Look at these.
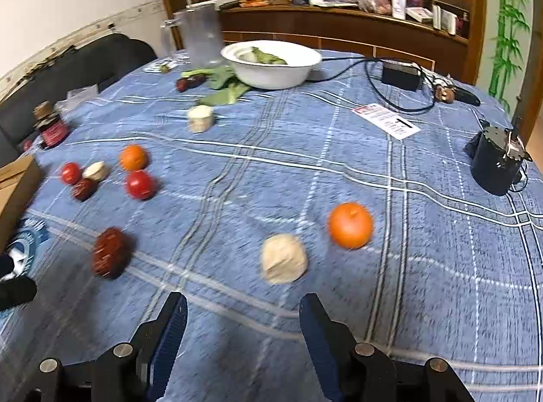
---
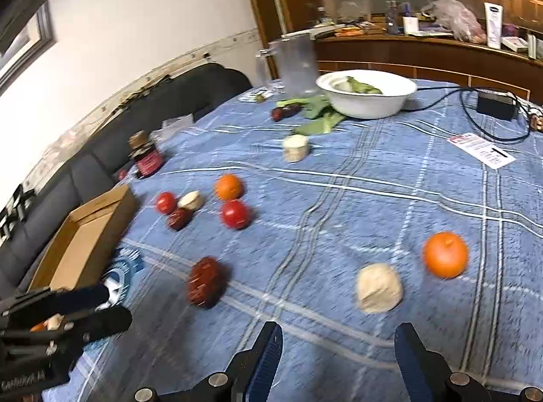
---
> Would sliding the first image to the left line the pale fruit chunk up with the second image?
no
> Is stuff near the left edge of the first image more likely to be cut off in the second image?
no
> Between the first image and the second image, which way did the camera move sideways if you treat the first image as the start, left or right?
left
